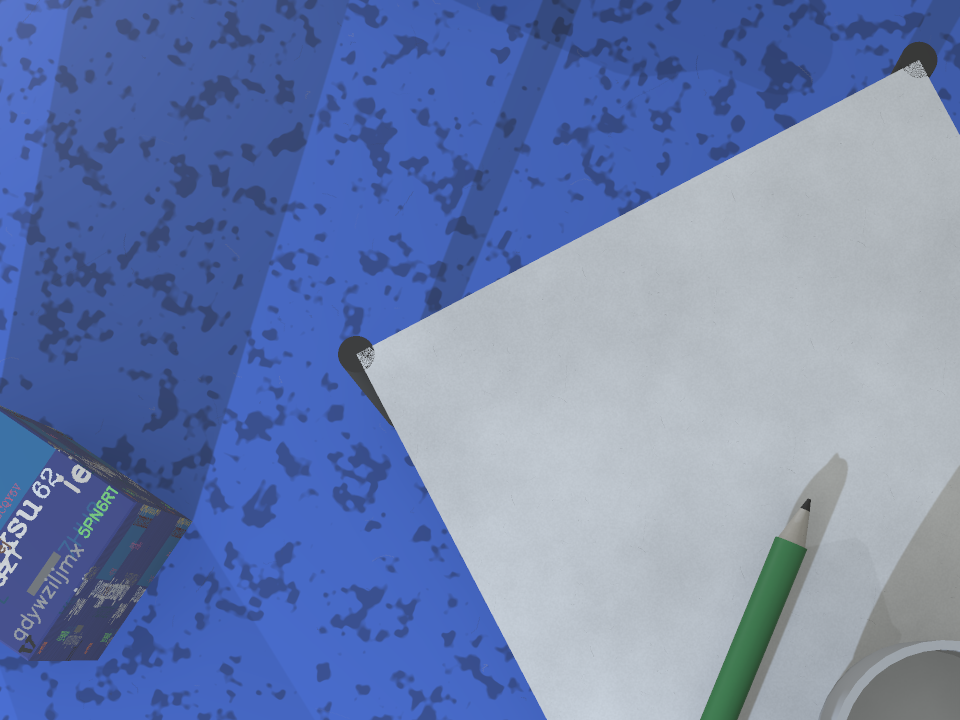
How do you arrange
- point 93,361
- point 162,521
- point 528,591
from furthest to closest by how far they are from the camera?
point 93,361, point 162,521, point 528,591

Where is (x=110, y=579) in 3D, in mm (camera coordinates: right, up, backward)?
(-146, -87, -1468)

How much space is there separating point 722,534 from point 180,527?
0.36 m

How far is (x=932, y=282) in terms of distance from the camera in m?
1.28

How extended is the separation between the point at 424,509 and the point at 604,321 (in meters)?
0.33

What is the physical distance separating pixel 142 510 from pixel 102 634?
0.468 feet

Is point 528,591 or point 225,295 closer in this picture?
point 528,591

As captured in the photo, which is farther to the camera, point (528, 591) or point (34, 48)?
point (34, 48)

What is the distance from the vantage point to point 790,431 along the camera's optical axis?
1281 mm

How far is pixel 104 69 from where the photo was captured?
1.62m

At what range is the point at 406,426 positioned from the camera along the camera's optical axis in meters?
1.28

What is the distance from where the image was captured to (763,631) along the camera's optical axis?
1.26m

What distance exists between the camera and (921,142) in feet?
4.22

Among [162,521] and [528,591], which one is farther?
[162,521]

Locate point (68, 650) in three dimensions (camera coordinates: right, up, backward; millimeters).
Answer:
(-164, -116, -1485)

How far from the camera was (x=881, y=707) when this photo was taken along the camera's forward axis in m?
1.27

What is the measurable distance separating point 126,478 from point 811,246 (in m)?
0.40

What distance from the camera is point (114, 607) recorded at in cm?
153.6

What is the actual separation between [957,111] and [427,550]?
29.7 cm

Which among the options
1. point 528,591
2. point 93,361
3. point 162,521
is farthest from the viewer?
point 93,361

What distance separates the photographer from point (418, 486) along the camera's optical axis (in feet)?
5.25

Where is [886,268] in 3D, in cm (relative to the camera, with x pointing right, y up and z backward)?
(14.0, 3.2, -128.4)

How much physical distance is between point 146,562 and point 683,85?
1.024ft
